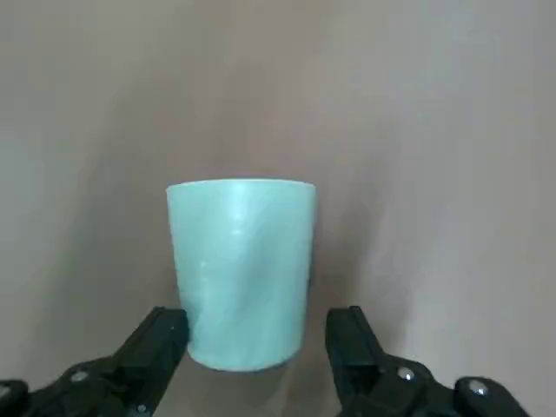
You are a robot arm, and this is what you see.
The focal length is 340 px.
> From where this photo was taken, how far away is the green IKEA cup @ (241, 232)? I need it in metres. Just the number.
0.134
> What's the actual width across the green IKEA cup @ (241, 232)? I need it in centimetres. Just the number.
5.9
